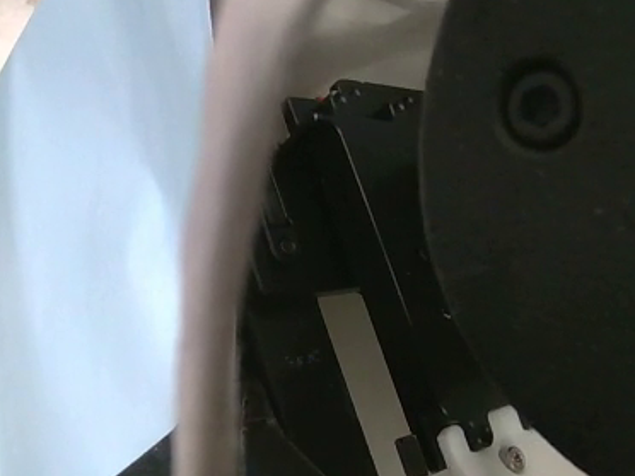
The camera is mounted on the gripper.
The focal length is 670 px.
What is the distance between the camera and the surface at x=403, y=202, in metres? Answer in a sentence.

The estimated depth of the surface at x=403, y=202 from the camera is 0.153 metres.

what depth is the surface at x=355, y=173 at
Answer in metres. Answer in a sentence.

The camera sees the surface at x=355, y=173 at a depth of 0.149 metres.

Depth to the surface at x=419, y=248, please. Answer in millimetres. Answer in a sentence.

The surface at x=419, y=248 lies at roughly 150 millimetres from the camera.

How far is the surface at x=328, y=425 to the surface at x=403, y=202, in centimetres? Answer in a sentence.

A straight line from the surface at x=328, y=425 to the surface at x=403, y=202 would be 5.2 centimetres long.

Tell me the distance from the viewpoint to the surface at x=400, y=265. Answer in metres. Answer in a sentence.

The distance from the camera to the surface at x=400, y=265 is 0.145 metres.

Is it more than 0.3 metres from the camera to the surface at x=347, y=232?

No.

